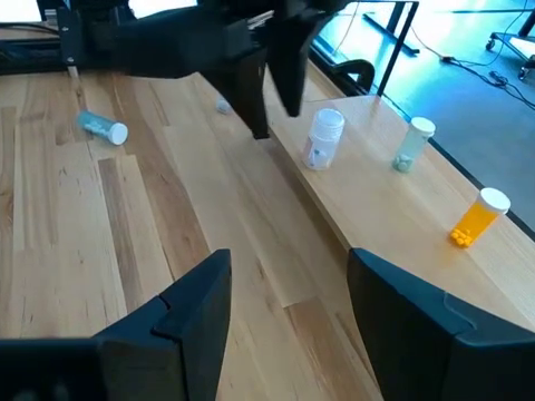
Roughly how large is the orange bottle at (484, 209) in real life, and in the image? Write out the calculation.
Physical size ≈ 6.8 cm
Opposite edges: (452, 241), (502, 192)
Size in pixels = sqrt((502 - 452)^2 + (241 - 192)^2) = 70 px
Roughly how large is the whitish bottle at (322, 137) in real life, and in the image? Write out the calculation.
Physical size ≈ 7.0 cm
Opposite edges: (312, 169), (333, 108)
Size in pixels = sqrt((333 - 312)^2 + (169 - 108)^2) = 65 px
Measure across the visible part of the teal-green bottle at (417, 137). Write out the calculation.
Physical size ≈ 6.6 cm
Opposite edges: (402, 171), (426, 118)
Size in pixels = sqrt((426 - 402)^2 + (171 - 118)^2) = 58 px
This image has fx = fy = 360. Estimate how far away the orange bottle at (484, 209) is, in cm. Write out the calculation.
Distance from the camera = focal length * physical size / size in pixels = 360 * 6.8 / 70 = 35.0 cm
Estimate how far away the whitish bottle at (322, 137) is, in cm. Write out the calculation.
Distance from the camera = focal length * physical size / size in pixels = 360 * 7.0 / 65 = 38.8 cm
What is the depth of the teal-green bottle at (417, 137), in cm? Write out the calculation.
Distance from the camera = focal length * physical size / size in pixels = 360 * 6.6 / 58 = 41.0 cm
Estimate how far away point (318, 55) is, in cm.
68.9
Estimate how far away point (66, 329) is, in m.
0.296
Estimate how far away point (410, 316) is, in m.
0.070
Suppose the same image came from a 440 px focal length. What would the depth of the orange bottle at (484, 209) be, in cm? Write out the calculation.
Distance from the camera = focal length * physical size / size in pixels = 440 * 6.8 / 70 = 42.7 cm
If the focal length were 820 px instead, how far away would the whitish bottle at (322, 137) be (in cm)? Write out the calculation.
Distance from the camera = focal length * physical size / size in pixels = 820 * 7.0 / 65 = 88.3 cm
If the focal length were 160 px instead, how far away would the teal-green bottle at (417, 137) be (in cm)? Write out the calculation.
Distance from the camera = focal length * physical size / size in pixels = 160 * 6.6 / 58 = 18.2 cm
